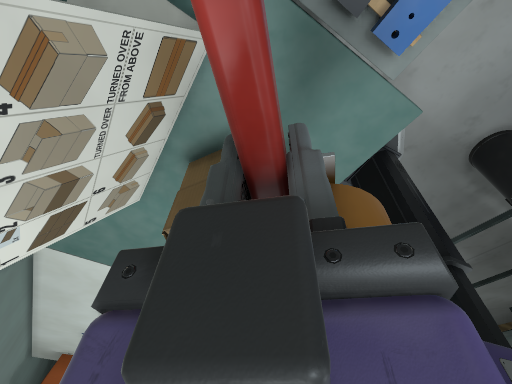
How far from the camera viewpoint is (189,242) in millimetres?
52

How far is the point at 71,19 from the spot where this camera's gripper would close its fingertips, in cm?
21.4

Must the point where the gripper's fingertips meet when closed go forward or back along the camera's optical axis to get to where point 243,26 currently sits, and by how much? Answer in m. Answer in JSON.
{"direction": "back", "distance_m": 0.077}

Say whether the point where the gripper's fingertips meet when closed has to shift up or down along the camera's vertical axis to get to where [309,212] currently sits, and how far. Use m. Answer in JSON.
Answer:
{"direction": "down", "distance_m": 0.035}

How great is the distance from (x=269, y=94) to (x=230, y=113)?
0.02m

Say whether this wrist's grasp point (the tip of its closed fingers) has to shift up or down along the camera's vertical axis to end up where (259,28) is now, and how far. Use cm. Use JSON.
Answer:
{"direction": "up", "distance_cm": 2.5}

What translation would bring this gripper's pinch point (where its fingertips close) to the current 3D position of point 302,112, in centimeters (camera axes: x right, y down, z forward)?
(7.7, -11.7, 29.8)

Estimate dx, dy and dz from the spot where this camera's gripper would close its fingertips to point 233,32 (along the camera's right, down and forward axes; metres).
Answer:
(-0.015, -0.023, -0.076)

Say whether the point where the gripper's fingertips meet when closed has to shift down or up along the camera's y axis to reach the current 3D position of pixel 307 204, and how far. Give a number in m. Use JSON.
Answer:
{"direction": "down", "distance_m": 0.032}

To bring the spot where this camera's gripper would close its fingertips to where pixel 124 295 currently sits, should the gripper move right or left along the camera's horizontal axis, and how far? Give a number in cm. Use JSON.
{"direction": "left", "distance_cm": 4.5}

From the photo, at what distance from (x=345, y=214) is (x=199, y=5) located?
127 millimetres

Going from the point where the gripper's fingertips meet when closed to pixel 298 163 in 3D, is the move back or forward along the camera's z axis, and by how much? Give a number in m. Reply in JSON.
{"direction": "back", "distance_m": 0.040}

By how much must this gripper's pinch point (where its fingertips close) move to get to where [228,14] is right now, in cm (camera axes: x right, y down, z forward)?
(-1.6, -2.7, -7.9)

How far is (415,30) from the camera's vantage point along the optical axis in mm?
343

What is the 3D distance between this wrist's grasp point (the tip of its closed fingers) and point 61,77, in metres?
0.23

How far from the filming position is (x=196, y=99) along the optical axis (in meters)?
0.44

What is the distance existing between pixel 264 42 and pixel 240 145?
0.132 ft

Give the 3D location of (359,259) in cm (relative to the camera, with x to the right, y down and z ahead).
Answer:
(2.7, 1.8, 6.5)

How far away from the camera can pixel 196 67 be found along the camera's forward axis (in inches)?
15.58

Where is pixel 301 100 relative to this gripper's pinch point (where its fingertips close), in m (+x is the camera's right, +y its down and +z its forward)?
(0.072, -0.133, 0.283)
